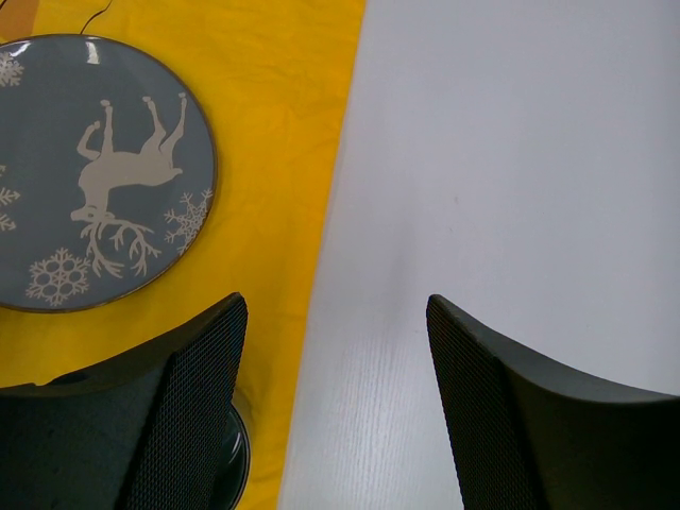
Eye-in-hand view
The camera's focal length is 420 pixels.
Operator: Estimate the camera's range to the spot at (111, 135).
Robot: Its depth is about 13 inches.
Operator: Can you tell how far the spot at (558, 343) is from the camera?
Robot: About 14 inches.
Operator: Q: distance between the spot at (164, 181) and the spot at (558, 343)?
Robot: Best guess: 14 inches.
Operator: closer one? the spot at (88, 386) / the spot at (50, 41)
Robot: The spot at (88, 386) is nearer the lens.
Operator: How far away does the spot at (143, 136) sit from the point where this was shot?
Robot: 13 inches from the camera.
